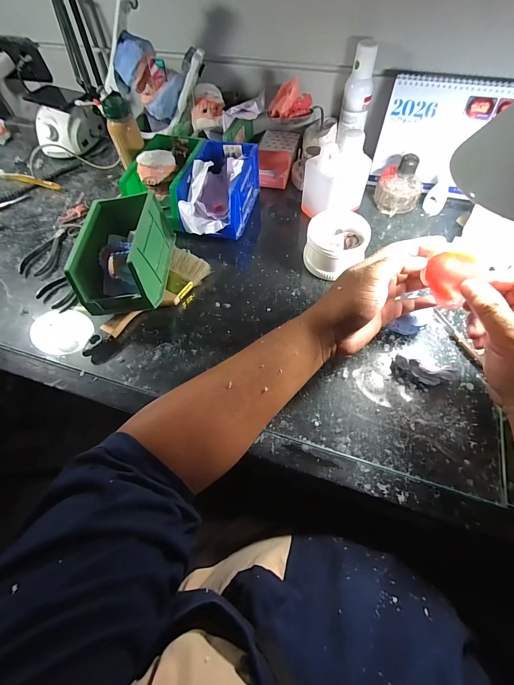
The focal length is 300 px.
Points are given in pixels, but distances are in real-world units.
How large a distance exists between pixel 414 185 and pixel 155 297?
46.8cm

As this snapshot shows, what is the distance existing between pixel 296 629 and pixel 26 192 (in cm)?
83.0

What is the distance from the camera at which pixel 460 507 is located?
32.2 cm

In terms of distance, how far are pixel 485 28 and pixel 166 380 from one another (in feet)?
2.177

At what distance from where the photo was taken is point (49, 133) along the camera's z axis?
0.634 metres

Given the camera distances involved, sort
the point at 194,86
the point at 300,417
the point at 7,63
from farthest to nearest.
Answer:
the point at 7,63
the point at 194,86
the point at 300,417

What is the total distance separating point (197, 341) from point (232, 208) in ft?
0.727

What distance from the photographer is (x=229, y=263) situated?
0.508 m

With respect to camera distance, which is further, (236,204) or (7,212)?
(7,212)

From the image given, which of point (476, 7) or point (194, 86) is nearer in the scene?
point (476, 7)

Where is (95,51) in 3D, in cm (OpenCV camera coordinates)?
(-32.7, -59.1, 60.9)

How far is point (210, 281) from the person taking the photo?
19.28 inches

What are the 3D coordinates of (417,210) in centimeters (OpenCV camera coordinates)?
(29.5, -24.2, 55.2)

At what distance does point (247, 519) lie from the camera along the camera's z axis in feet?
1.357

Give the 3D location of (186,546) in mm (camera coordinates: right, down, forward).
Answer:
(-63, 182, 268)

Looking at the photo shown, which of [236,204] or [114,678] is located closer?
[114,678]

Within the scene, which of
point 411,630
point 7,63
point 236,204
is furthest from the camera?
point 7,63

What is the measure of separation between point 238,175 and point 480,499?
541mm

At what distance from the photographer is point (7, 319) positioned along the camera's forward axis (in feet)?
1.537

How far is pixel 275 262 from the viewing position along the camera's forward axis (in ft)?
1.655

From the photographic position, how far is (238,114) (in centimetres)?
54.0

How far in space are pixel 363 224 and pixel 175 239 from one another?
30.3 cm

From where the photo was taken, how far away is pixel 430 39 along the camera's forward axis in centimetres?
45.8
